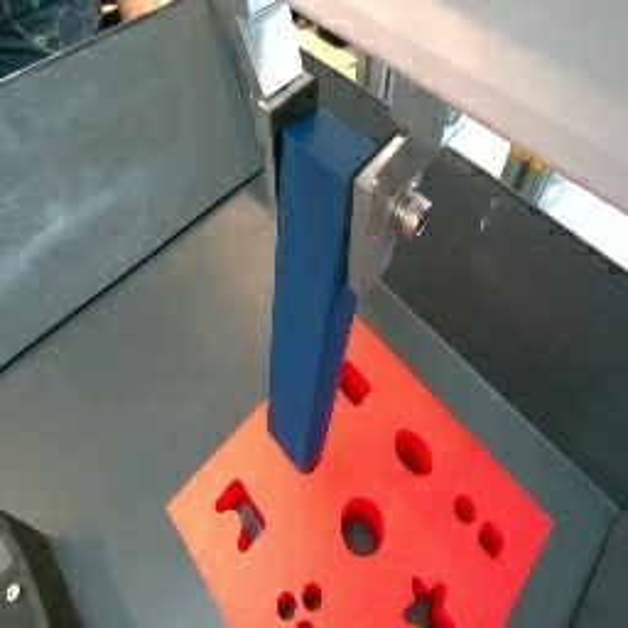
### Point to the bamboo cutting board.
I can't answer that: there isn't a bamboo cutting board in the photo.

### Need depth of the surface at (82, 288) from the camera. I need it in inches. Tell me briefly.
18.7 in.

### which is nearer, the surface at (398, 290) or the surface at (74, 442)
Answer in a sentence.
It looks like the surface at (74, 442) is nearer.

